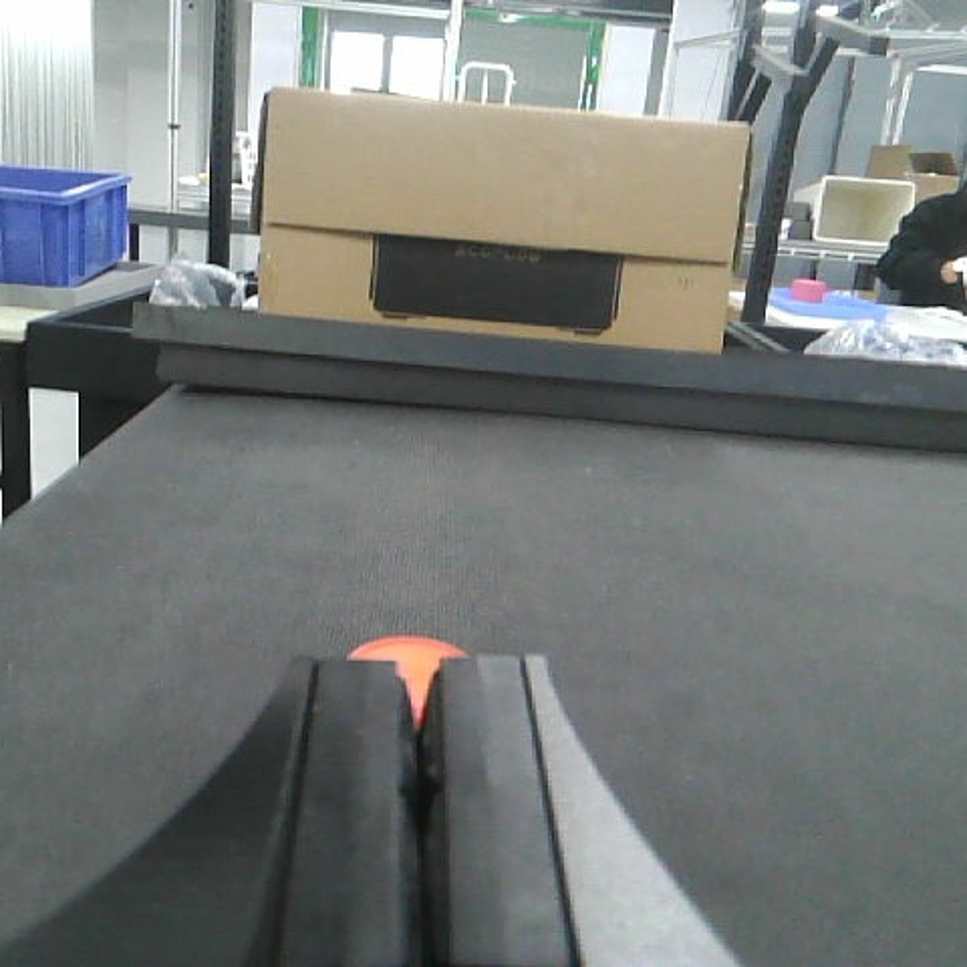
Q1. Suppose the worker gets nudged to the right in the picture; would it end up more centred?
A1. no

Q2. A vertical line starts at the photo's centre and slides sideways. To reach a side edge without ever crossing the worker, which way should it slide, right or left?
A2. left

